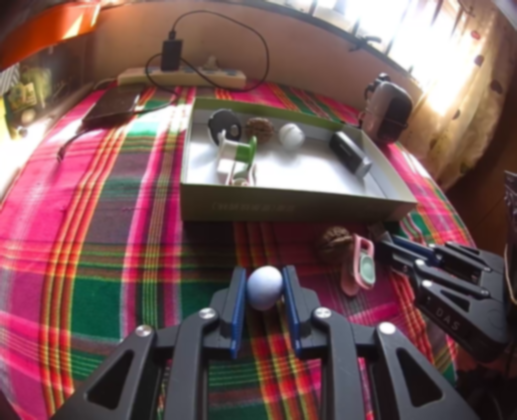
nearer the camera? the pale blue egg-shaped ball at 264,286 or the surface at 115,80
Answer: the pale blue egg-shaped ball at 264,286
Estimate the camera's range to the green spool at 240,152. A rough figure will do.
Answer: approx. 18 cm
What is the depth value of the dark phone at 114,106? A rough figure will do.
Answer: approx. 21 cm
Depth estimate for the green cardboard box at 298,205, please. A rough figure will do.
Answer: approx. 15 cm
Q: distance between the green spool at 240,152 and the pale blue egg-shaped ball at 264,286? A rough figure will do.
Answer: approx. 11 cm
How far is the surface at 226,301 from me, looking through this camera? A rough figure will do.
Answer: approx. 9 cm
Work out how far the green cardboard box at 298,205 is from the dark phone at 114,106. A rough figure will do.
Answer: approx. 27 cm
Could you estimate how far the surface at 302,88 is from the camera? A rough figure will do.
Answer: approx. 51 cm
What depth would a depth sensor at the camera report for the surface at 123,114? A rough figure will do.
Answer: approx. 20 cm
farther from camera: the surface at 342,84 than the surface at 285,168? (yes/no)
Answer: yes
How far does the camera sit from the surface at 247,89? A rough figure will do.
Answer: approx. 37 cm
